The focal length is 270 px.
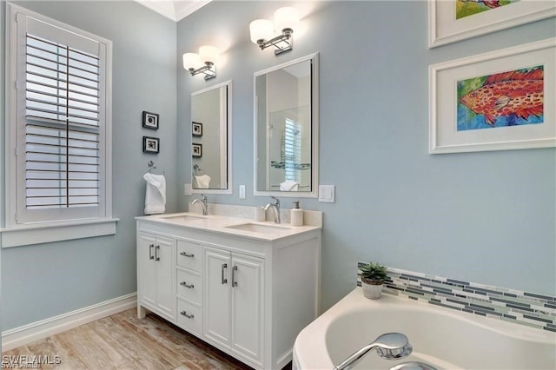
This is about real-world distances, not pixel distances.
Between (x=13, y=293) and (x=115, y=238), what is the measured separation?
0.77 meters

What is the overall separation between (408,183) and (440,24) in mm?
888

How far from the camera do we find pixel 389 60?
1.64 m

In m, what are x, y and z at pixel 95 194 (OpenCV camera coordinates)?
(-1.64, 0.09, 2.41)

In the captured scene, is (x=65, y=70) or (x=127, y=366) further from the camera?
(x=65, y=70)

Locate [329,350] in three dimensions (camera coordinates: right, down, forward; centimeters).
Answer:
(24, 78, 126)

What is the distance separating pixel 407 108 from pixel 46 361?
2.90m

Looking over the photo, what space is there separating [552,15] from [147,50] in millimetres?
3139

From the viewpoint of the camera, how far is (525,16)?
1256mm

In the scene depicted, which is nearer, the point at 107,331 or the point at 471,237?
the point at 471,237

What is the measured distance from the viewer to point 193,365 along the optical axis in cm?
182

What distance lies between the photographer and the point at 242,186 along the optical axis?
7.97ft

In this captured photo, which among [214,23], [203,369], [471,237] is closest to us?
[471,237]

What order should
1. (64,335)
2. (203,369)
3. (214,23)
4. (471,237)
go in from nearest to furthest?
(471,237), (203,369), (64,335), (214,23)

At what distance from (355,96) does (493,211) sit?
3.31ft

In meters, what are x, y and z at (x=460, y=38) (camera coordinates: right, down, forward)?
(0.96, -0.77, 1.42)

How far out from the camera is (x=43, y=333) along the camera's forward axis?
213 centimetres

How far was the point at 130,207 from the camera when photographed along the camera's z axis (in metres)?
2.68

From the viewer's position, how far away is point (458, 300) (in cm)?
143

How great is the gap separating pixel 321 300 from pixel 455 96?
1.53 metres

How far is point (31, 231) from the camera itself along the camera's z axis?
206 centimetres

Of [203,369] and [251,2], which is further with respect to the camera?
[251,2]

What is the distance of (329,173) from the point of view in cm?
190
